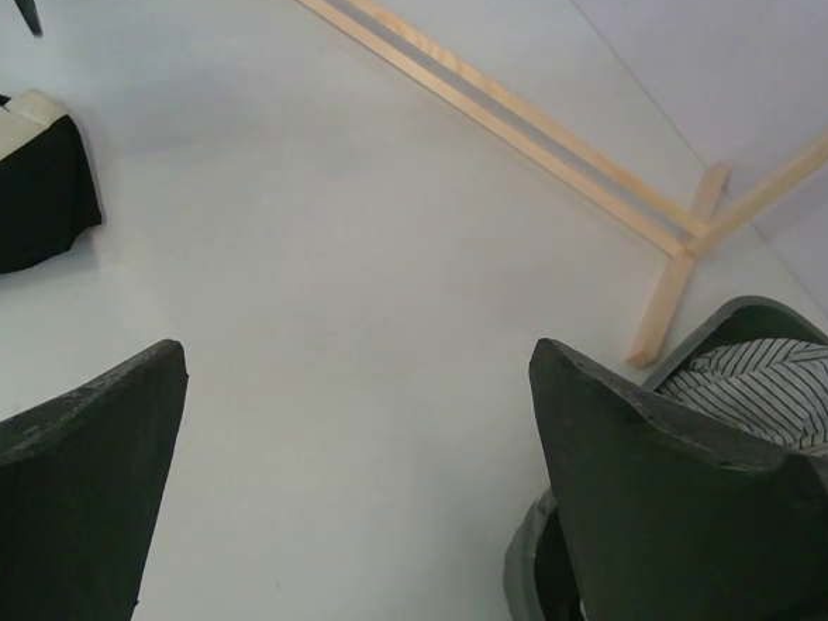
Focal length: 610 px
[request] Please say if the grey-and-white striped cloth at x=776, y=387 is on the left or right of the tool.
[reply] Confirmed: right.
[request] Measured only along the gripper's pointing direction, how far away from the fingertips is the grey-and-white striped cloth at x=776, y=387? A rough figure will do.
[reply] Approximately 11cm.
